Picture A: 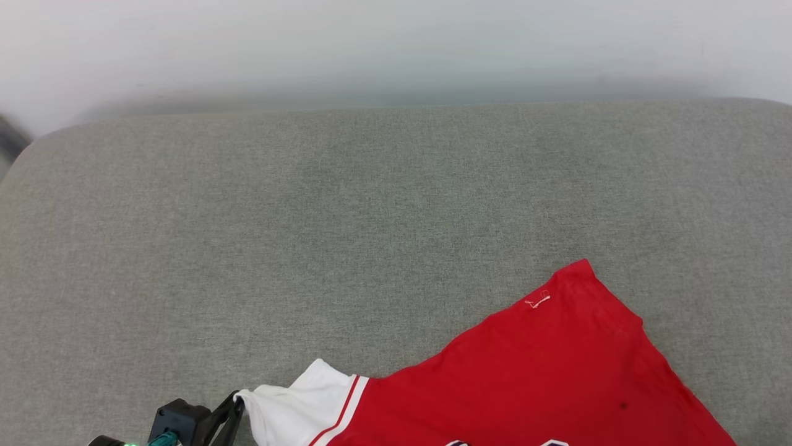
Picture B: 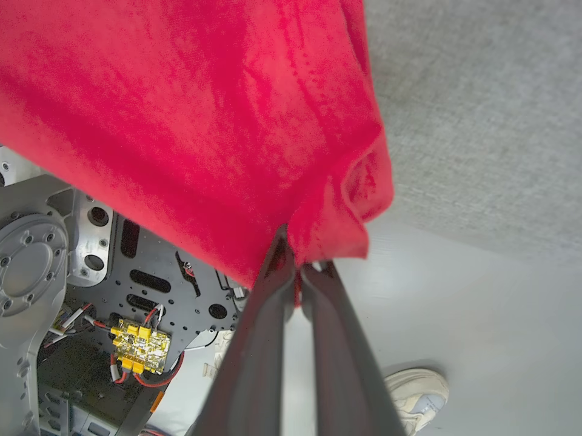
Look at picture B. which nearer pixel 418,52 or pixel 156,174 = pixel 418,52
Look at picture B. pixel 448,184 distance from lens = 11.9 cm
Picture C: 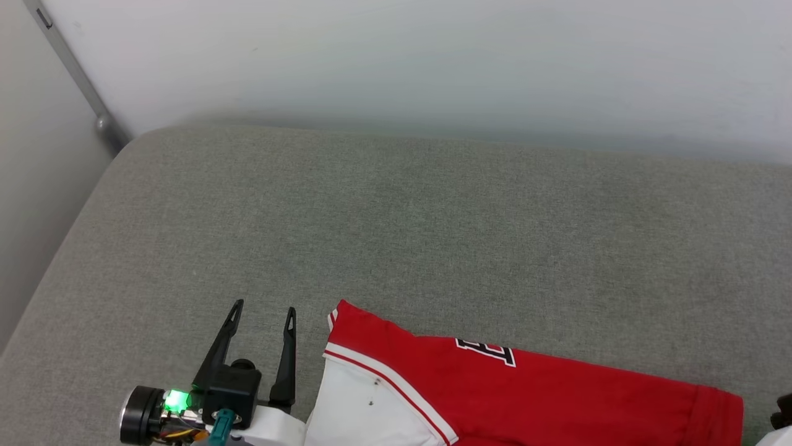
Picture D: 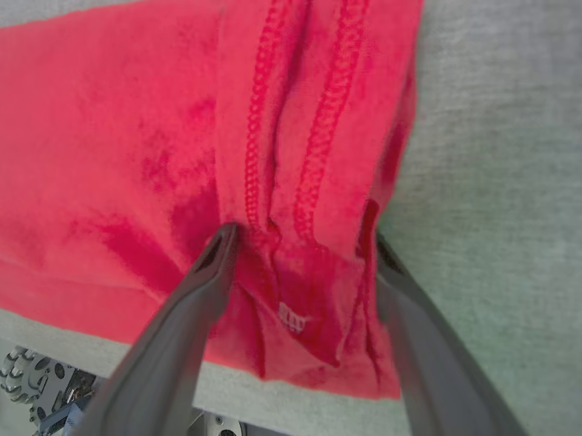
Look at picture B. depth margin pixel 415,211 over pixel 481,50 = 2.8 cm
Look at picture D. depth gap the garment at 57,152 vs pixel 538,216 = 4.5 cm
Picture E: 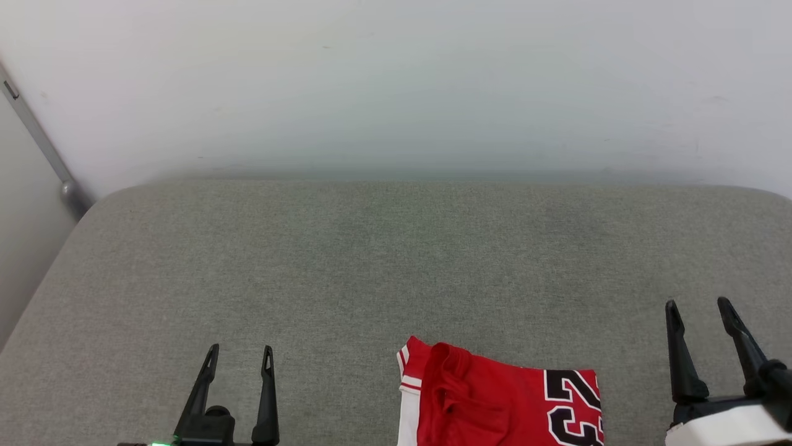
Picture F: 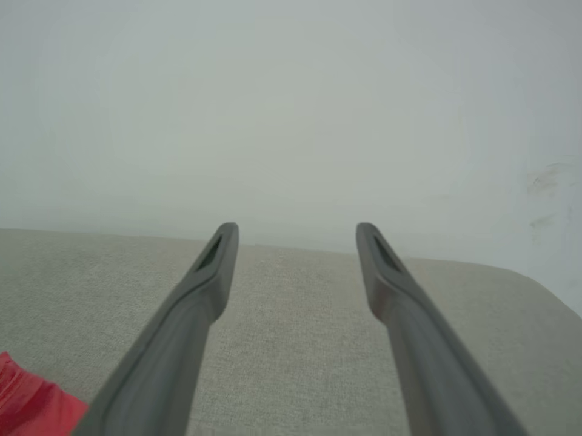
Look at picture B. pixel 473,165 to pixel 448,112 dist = 2.5 cm
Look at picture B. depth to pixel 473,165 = 11.5 cm
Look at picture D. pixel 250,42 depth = 8.3 cm
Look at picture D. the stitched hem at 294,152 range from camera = 8.9 cm
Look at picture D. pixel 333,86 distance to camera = 8.1 cm
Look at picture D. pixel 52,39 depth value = 11.7 cm
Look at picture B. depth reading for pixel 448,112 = 10.5 cm
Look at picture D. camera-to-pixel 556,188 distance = 7.6 cm
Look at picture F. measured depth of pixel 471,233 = 62.4 cm
